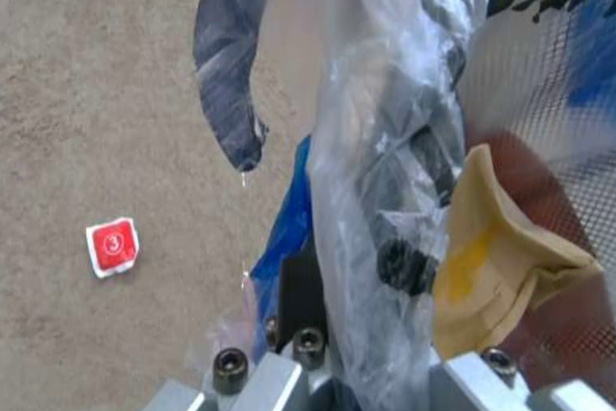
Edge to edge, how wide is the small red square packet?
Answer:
50 millimeters
